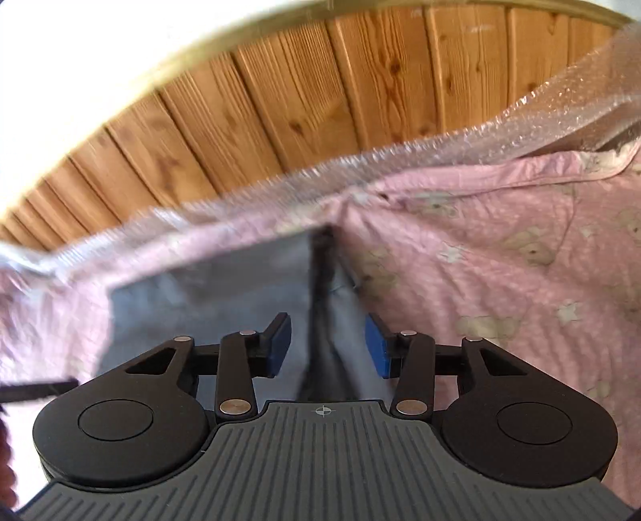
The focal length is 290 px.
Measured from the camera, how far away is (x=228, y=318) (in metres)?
0.23

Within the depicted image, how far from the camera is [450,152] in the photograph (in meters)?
0.29

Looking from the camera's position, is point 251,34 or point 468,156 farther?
point 468,156

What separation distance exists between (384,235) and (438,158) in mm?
111

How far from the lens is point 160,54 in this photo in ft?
0.72

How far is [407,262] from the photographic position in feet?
0.86

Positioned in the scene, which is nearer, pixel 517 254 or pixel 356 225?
pixel 517 254

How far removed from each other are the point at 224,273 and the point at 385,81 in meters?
0.25

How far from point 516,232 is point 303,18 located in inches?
11.07

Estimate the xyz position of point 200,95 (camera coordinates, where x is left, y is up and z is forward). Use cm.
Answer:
(13.3, 16.2, 26.0)

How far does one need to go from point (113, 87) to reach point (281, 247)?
280 millimetres

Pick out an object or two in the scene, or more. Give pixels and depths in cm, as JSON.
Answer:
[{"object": "quilt", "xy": [501, 261], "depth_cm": 22.8}]

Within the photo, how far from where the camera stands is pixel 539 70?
218 millimetres

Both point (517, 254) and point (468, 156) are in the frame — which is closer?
point (517, 254)

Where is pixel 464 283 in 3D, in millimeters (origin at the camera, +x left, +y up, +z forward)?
(-116, -29, 229)

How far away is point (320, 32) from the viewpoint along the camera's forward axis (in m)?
0.22

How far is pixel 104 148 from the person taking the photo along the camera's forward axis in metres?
0.29

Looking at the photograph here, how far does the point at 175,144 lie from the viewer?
0.984ft
